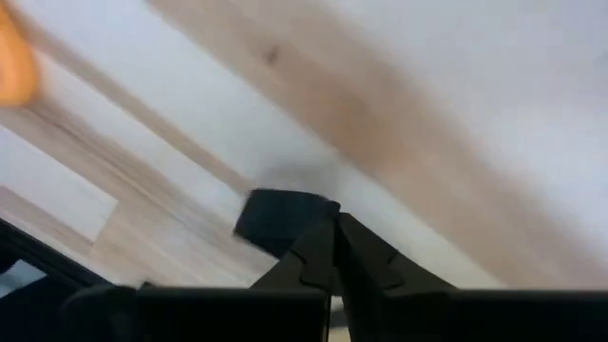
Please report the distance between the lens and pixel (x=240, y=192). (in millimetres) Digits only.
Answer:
143
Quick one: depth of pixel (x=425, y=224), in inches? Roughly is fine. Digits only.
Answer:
6
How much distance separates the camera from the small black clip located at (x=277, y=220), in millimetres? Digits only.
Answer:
130
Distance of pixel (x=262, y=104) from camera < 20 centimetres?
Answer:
Yes
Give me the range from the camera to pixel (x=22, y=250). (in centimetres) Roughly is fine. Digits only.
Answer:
17
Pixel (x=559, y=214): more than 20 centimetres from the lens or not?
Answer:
No
